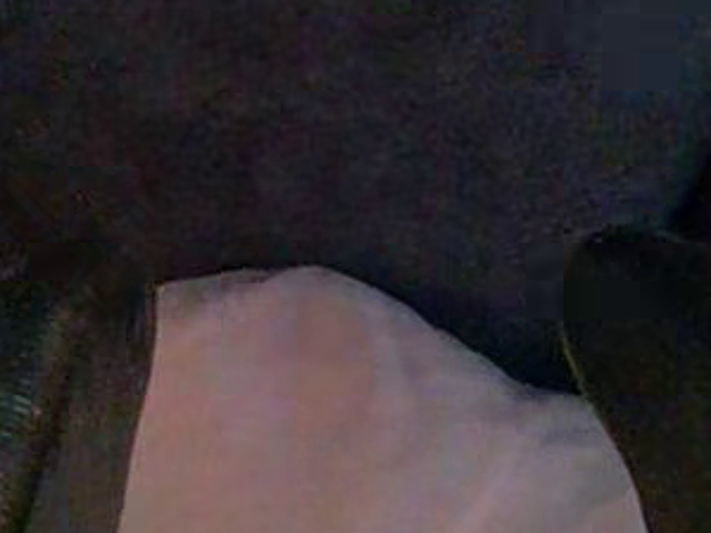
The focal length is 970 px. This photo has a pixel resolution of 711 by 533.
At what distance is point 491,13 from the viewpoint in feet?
0.668

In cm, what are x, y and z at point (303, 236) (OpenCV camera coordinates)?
(-1.5, -0.9, 27.4)

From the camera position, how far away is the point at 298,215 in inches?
10.47

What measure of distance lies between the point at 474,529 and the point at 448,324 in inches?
2.74

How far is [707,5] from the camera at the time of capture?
0.666 feet

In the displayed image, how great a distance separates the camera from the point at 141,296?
0.098 meters

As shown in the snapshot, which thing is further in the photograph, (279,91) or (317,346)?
(317,346)

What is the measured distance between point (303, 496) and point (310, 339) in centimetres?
4.1

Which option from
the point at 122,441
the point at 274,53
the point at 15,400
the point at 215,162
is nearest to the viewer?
the point at 15,400

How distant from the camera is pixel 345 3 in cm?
20.5

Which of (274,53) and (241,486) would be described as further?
(241,486)

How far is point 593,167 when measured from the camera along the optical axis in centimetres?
24.2

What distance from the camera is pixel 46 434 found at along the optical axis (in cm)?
6.4

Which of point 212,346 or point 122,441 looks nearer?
point 122,441

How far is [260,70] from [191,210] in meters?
0.060

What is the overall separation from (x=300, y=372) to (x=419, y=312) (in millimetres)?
54

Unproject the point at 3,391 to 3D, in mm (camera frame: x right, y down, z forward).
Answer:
(-24, 9, 65)

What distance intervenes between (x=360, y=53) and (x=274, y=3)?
23 millimetres

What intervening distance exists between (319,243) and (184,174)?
4.4 centimetres

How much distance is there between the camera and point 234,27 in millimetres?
213

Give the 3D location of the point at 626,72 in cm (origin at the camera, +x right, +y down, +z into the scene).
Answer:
(6.0, -4.4, 21.7)

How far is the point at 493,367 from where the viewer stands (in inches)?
11.49

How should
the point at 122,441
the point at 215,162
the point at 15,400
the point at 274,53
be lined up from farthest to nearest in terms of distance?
the point at 215,162
the point at 274,53
the point at 122,441
the point at 15,400
